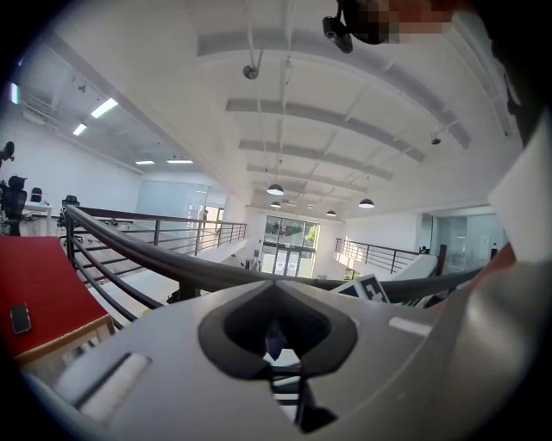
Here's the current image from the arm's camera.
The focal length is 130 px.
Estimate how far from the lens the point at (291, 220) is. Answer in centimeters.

739.4 cm.

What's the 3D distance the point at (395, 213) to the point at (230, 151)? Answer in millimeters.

5561 mm

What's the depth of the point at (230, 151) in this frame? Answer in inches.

About 131.3 in.

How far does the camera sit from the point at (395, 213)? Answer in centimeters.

Its depth is about 344.0 cm.

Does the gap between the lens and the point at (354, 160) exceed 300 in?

nope

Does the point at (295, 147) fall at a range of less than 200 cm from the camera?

nope

